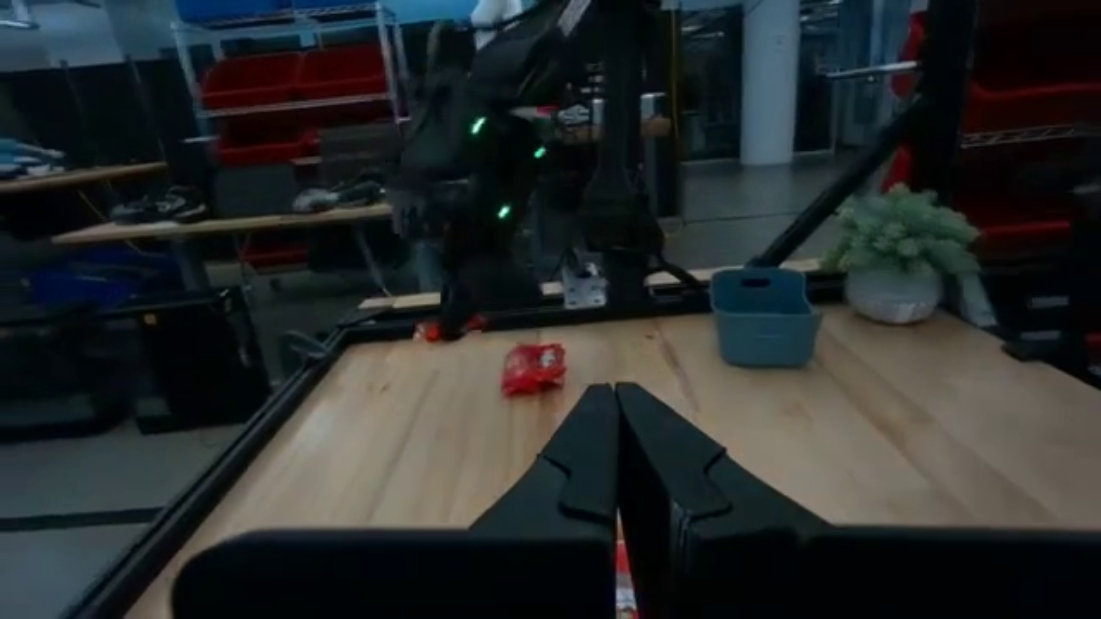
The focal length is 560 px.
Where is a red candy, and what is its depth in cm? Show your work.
Position in the image: (534, 372)
Edge pixels: (504, 369), (565, 369)
Span in the image = 565 - 504 = 61 px
True span ≈ 6.2 cm
Depth = focal length × true span / span in the image = 560 × 6.2 / 61 = 56.9 cm
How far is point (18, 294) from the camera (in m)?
2.683
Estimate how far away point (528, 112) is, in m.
0.468
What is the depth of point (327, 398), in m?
0.583
